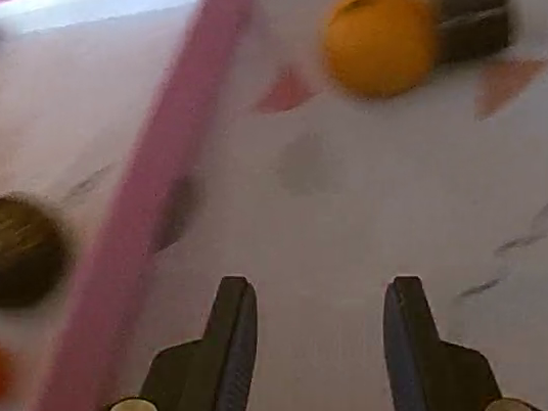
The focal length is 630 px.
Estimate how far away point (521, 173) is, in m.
0.188
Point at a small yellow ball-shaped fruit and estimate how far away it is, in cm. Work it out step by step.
Position in the image: (380, 29)
Opposite edges: (323, 46), (435, 34)
Span in pixels = sqrt((435 - 323)^2 + (46 - 34)^2) = 113 px
Actual span: about 3.8 cm
Distance = focal length * actual span / span in pixels = 630 * 3.8 / 113 = 21.2 cm
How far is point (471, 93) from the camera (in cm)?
21.3
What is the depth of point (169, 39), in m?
0.273
